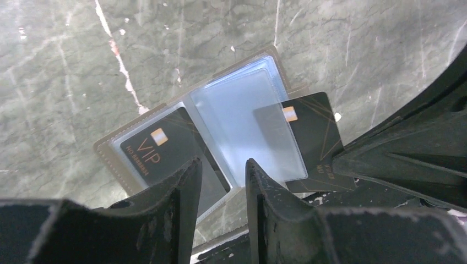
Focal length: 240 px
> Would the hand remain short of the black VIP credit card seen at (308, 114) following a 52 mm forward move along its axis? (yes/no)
No.
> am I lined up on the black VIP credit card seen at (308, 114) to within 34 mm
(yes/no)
No.
